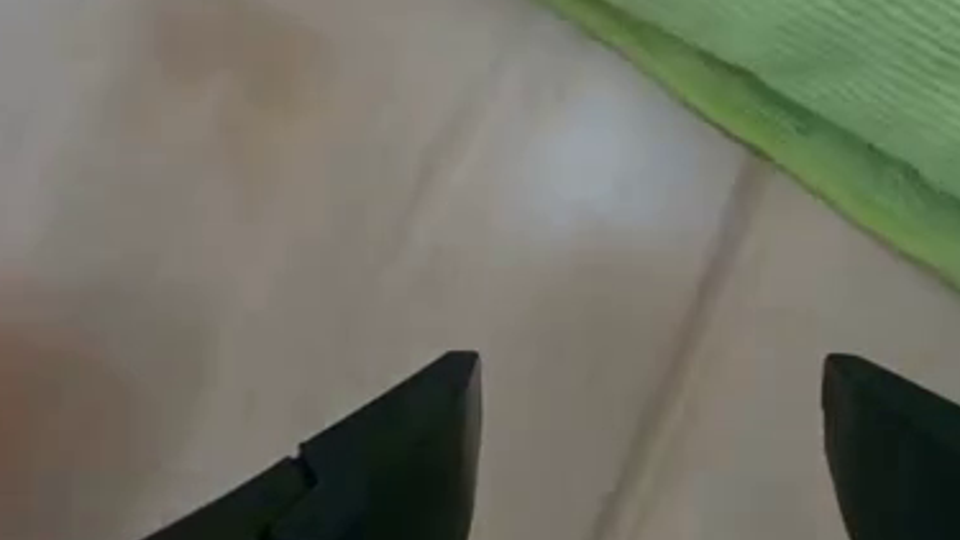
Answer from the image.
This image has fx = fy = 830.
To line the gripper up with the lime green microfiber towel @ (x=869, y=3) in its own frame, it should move 4.0 centimeters right and 4.6 centimeters up.
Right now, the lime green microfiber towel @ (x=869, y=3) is 7.9 centimeters from the gripper tips.
